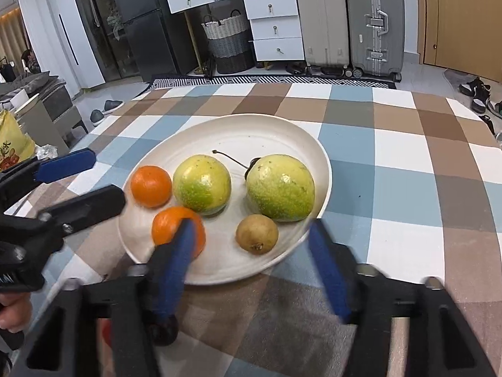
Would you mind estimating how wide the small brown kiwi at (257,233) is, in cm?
2.9 cm

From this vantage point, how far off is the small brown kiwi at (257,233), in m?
0.156 m

